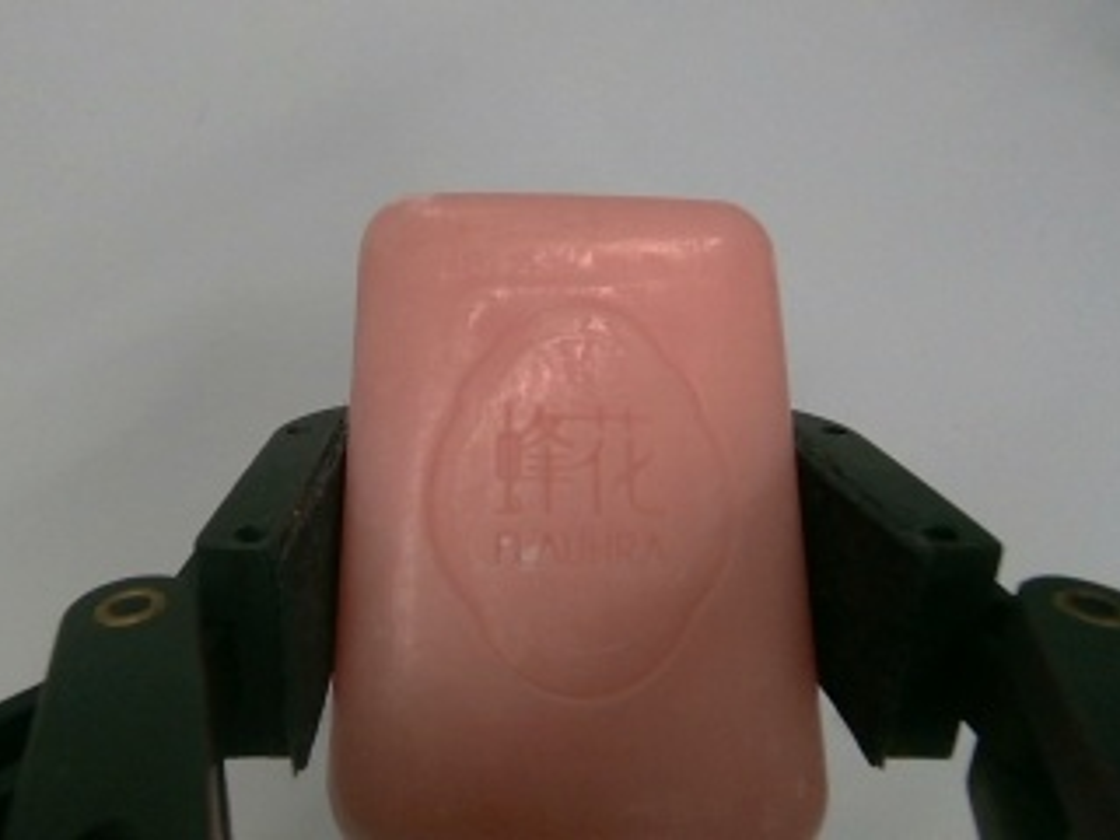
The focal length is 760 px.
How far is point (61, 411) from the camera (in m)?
0.170
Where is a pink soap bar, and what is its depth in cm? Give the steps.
Pixel: (575, 691)
Edges: (344, 517), (796, 517)
Apparent size = 796 - 344 = 452 px
Physical size ≈ 4.9 cm
Depth = focal length × physical size / apparent size = 760 × 4.9 / 452 = 8.2 cm
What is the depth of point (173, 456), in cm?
16.7
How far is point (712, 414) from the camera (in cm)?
8.2
